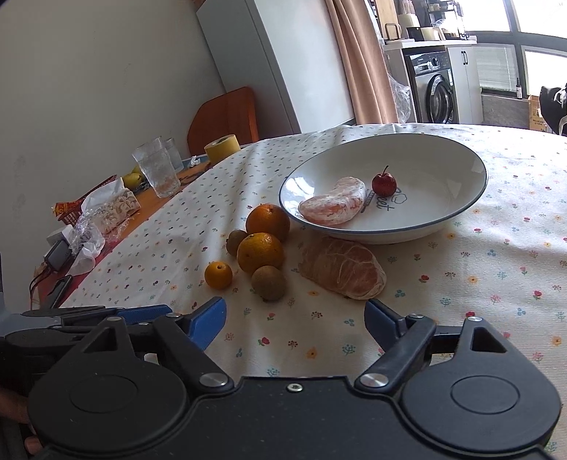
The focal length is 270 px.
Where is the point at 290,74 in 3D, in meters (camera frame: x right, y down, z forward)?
(0.021, -0.608, 0.944)

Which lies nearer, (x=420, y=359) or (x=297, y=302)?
(x=420, y=359)

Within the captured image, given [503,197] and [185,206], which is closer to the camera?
[503,197]

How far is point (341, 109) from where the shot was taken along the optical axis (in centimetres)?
112.5

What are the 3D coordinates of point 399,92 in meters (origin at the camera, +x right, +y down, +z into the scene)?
(0.608, -0.741, 1.232)

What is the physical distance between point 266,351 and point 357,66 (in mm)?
1249

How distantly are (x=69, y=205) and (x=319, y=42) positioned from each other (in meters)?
1.117

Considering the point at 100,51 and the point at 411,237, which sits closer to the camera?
the point at 411,237

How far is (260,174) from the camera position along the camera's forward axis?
44.1 centimetres

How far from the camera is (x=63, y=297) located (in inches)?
13.99

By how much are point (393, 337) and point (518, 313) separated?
0.108 metres

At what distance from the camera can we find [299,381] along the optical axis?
5.7cm

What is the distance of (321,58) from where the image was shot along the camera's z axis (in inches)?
38.98

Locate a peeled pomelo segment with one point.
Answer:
(343,268)

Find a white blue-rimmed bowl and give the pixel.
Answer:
[451,214]

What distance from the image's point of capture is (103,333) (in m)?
0.073

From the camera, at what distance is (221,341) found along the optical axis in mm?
191

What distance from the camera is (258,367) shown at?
0.522ft

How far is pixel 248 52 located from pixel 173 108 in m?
0.495
